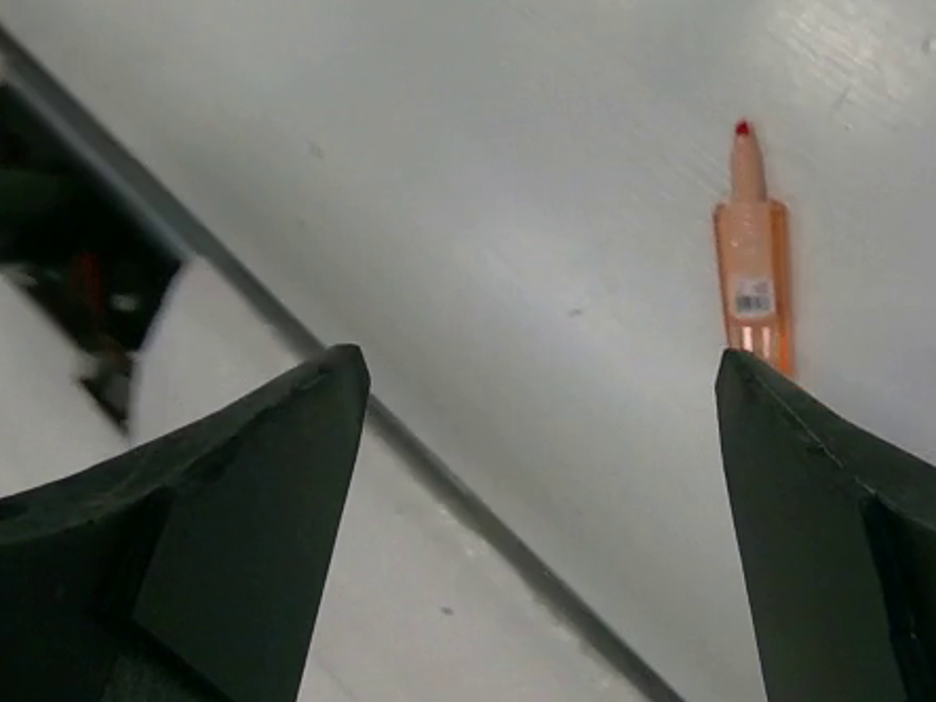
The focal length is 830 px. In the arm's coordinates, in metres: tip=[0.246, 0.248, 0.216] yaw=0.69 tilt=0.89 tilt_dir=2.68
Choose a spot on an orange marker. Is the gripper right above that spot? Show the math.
Orange marker: pixel (749, 224)
Going straight down, the gripper lands at: (780, 277)
Gap right in the picture ≈ -0.011 m
Gap up in the picture ≈ 0.020 m
Picture right, in the arm's axes = (cos(yaw), sin(yaw)) = (cos(0.69), sin(0.69)) = (0.771, 0.637)
Picture up, in the arm's axes = (-sin(yaw), cos(yaw)) = (-0.637, 0.771)
Move = gap right × picture right + gap up × picture up = -0.011 × (0.771, 0.637) + 0.020 × (-0.637, 0.771) = (-0.021, 0.008) m
New position = tip + move = (0.246, 0.248) + (-0.021, 0.008) = (0.225, 0.256) m
Length of the move = √((-0.021)² + 0.008²) = 0.022 m
Lined up (within 0.02 m)? 0.022 ≥ 0.02, so no
